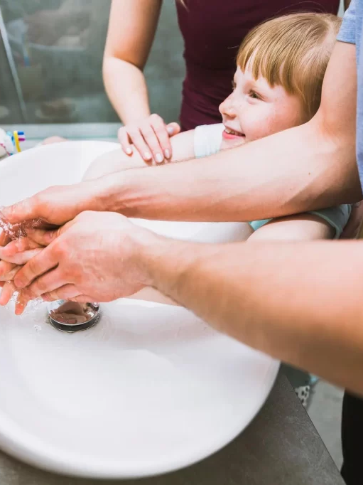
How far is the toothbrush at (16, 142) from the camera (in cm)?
107.0
